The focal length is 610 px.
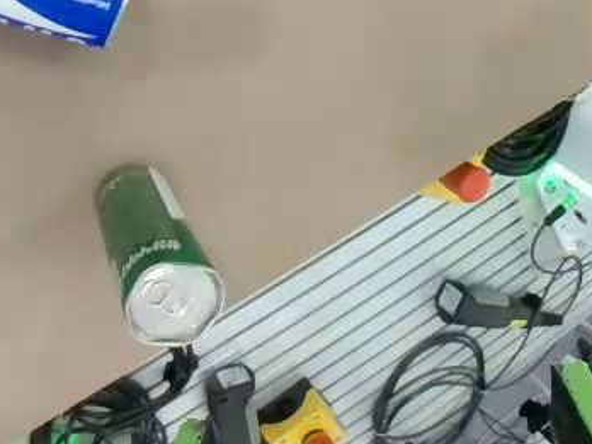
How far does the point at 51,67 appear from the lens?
13.91 inches

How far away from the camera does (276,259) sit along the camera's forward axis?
1.630ft

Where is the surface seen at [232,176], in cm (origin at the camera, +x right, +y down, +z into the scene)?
(-4.8, -3.4, 45.1)

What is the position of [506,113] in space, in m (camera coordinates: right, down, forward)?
(0.194, -0.102, 0.543)

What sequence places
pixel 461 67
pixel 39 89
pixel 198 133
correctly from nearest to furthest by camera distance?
pixel 39 89, pixel 198 133, pixel 461 67

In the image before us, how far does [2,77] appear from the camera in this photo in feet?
1.122

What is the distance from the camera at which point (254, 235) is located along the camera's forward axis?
48.2 centimetres

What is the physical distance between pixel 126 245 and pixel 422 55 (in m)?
0.291

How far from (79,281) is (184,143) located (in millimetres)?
125

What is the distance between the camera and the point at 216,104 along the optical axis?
0.421m

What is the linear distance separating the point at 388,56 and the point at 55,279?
30.3cm

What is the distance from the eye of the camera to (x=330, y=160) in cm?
48.6

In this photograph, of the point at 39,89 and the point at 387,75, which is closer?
the point at 39,89

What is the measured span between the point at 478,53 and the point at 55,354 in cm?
42.6

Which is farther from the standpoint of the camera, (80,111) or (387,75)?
(387,75)

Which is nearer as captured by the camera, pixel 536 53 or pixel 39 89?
pixel 39 89

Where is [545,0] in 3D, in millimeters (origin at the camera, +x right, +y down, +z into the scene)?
(224, -205, 506)

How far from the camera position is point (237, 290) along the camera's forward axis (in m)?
0.492

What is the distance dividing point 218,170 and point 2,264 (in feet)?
0.552

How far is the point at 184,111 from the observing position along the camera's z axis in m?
0.410

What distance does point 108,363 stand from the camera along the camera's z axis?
18.15 inches

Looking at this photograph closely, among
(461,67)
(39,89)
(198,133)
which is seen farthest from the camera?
(461,67)

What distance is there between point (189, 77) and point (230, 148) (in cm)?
6.4
